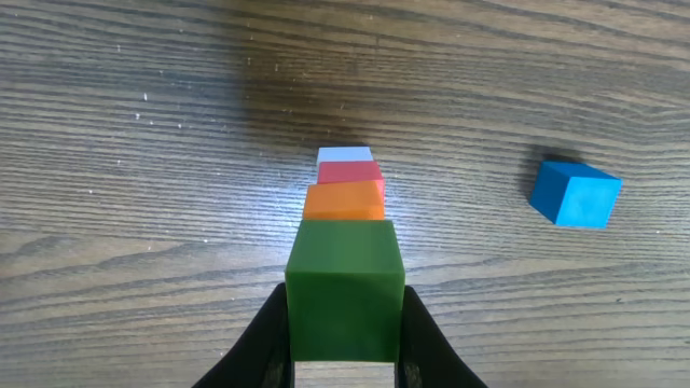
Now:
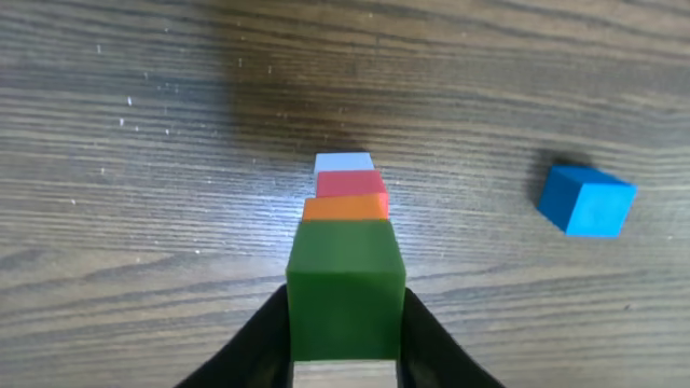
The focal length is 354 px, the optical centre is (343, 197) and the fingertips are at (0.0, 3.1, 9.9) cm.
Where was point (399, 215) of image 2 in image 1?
[397, 207]
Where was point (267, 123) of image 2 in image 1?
[274, 118]
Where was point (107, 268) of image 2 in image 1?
[120, 256]
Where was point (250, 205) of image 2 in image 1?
[256, 196]
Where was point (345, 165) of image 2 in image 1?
[346, 158]
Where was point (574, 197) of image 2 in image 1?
[563, 191]
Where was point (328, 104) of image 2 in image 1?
[330, 100]
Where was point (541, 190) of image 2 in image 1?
[533, 184]
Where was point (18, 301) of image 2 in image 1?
[36, 286]
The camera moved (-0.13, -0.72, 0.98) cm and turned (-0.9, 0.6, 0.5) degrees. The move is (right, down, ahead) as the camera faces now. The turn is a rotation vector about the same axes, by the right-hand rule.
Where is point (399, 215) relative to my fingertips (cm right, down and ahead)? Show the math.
In image 1: (397, 207)
Lens distortion: small
With the camera's turn undone = (397, 207) rotated by (0.9, -0.6, -0.5) degrees = (393, 201)
Shift in y = 201 - 215 = -14 px
Pixels from centre = 201 - 197 = 4 px
Depth = (focal length * move down - pixels from centre * move ahead) / shift = (354 * (-0.72) - 4 * 0.98) / (-14) = (-254.88 - 3.92) / (-14) = -258.8 / (-14) = 18.5 cm
Right of the camera = (x - centre x) * depth / focal length = (399 - 343) * 18.5 / 354 = 2.9 cm
Down from the camera = (y - centre y) * depth / focal length = (215 - 197) * 18.5 / 354 = 0.9 cm
Offset = (right, down, depth) - fingertips = (2.9, 0.9, 18.5) - (0.0, 3.1, 9.9) = (2.9, -2.2, 8.6) cm
Between the fingers? no
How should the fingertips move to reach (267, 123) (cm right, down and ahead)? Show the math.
In image 1: (274, 118)
Lens distortion: small
With the camera's turn undone = (274, 118) rotated by (0.9, -0.6, -0.5) degrees = (269, 113)
Shift in y = 113 - 123 = -10 px
Pixels from centre = 113 - 197 = -84 px
Depth = (focal length * move down - pixels from centre * move ahead) / shift = (354 * (-0.72) - (-84) * 0.98) / (-10) = (-254.88 - (-82.32)) / (-10) = -172.56 / (-10) = 17.3 cm
Right of the camera = (x - centre x) * depth / focal length = (267 - 343) * 17.3 / 354 = -3.7 cm
Down from the camera = (y - centre y) * depth / focal length = (123 - 197) * 17.3 / 354 = -3.6 cm
Offset = (right, down, depth) - fingertips = (-3.7, -3.6, 17.3) - (0.0, 3.1, 9.9) = (-3.7, -6.7, 7.4) cm
Between the fingers? no
